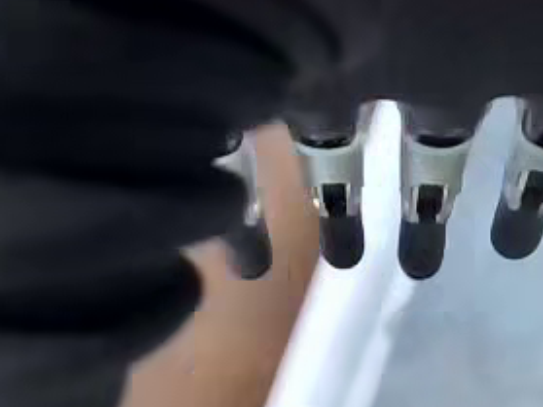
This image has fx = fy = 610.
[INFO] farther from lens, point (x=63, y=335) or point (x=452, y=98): Point (x=452, y=98).
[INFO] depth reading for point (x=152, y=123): 69 millimeters.
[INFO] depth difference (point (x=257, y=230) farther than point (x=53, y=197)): 83 millimeters.
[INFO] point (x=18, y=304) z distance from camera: 70 millimeters.
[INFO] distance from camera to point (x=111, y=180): 69 millimeters.
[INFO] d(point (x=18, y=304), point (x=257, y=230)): 83 millimeters.
